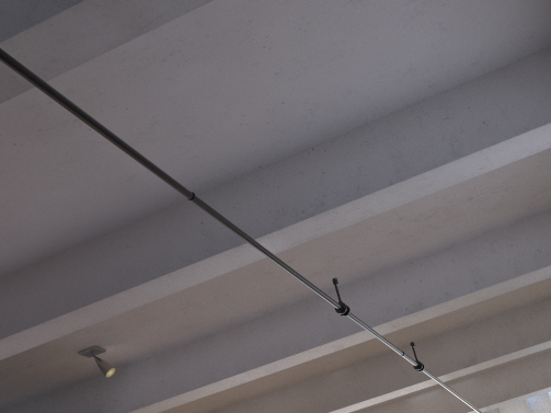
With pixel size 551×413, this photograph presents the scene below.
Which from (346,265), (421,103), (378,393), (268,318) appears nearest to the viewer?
(421,103)

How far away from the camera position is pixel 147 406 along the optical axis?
388 inches

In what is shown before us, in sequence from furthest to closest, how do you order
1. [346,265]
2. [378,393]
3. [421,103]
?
[378,393] → [346,265] → [421,103]

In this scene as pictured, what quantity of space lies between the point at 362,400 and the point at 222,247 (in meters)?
5.85

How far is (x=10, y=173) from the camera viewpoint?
240 inches

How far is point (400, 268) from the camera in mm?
9335

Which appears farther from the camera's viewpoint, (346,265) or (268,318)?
(268,318)

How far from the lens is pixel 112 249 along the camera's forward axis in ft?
23.3

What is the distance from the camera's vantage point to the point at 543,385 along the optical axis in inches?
553

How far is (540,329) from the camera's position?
37.8 feet

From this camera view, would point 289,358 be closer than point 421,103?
No

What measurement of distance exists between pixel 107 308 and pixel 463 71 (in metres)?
3.04

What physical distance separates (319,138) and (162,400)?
13.8ft

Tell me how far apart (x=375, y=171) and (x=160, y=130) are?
147cm

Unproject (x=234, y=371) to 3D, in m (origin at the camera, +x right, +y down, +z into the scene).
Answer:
(-0.40, 1.66, 9.61)

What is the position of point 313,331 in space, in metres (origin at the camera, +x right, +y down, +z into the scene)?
(0.38, 1.22, 9.44)

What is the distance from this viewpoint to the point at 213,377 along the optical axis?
967cm

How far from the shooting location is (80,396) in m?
10.2

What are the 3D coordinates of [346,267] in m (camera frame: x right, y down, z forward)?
(0.66, 0.58, 9.07)

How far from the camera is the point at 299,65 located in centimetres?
583

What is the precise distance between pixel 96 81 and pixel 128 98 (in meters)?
0.27

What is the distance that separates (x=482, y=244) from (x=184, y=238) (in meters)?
3.40

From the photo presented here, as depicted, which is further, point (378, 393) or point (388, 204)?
point (378, 393)
